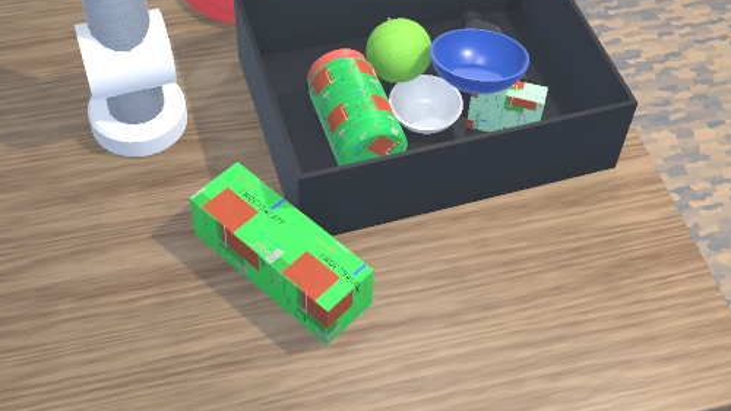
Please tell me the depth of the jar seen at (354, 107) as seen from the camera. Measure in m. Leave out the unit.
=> 1.169
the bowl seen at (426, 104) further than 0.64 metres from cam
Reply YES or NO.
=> YES
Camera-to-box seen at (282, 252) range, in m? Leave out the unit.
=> 1.097
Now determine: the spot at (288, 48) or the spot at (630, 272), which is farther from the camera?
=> spot at (288, 48)
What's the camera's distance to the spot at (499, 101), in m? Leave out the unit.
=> 1.241
